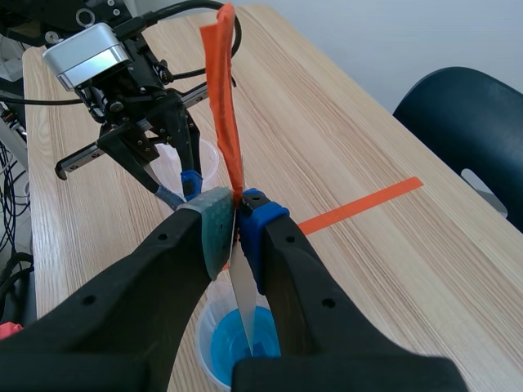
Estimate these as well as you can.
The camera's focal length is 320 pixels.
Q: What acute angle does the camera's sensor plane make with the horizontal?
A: ~36 deg
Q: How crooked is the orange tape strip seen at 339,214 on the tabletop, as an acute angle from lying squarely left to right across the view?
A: ~24 deg
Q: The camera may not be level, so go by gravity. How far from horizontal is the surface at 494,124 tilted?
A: ~50 deg
